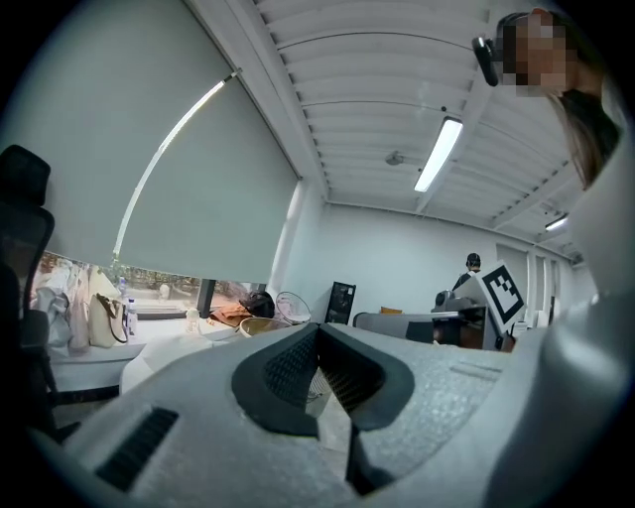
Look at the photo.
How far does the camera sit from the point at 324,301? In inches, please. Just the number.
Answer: 113.2
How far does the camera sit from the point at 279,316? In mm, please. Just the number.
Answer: 1774
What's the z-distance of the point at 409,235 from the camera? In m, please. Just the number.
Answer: 2.790
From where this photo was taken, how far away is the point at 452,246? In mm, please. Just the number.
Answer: 2463
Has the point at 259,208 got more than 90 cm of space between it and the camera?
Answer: Yes.
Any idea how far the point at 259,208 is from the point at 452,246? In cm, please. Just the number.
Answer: 357.4
